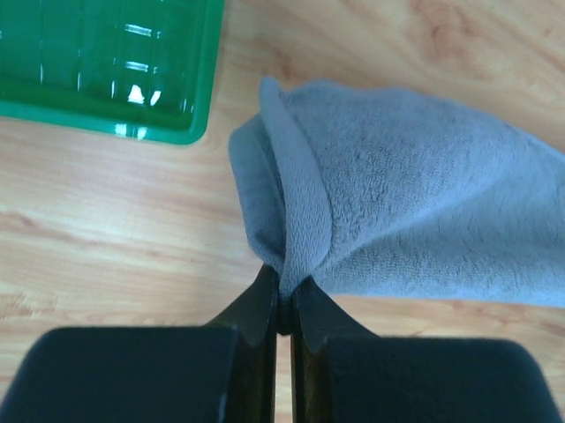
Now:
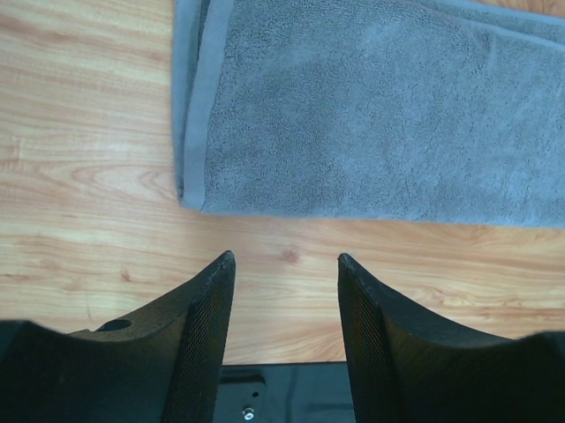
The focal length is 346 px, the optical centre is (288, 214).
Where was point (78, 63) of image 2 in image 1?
[103, 257]
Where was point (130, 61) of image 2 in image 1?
[136, 256]
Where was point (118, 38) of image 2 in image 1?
[131, 244]
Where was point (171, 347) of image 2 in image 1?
on the gripper
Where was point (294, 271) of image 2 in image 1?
hidden
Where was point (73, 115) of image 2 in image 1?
[94, 284]
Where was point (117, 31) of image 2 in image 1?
[131, 240]
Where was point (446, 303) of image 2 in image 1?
hidden
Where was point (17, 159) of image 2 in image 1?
[53, 308]
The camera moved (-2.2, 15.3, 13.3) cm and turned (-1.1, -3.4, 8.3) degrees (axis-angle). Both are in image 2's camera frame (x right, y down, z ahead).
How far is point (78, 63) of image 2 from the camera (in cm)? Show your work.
Match in image 1: (103, 257)
Lens distortion: small
Corrected for the turn = (103, 257) rotated by (1.1, 3.4, -8.3) degrees = (136, 273)
Disparity in y = 273 - 63 = 210 px
Pixels from centre = 273 - 214 = 59 px
Depth = (focal length · move down - pixels from centre · move ahead) / disparity = (346 · 15.3 - 59 · 13.3) / 210 = (5293.8 - 784.7) / 210 = 4509.1 / 210 = 21.5 cm
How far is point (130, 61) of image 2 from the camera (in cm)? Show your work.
Match in image 1: (136, 256)
Lens distortion: small
Corrected for the turn = (136, 256) rotated by (1.1, 3.4, -8.3) degrees = (167, 268)
Disparity in y = 268 - 61 = 207 px
Pixels from centre = 268 - 214 = 54 px
Depth = (focal length · move down - pixels from centre · move ahead) / disparity = (346 · 15.3 - 54 · 13.3) / 207 = (5293.8 - 718.2) / 207 = 4575.6 / 207 = 22.1 cm
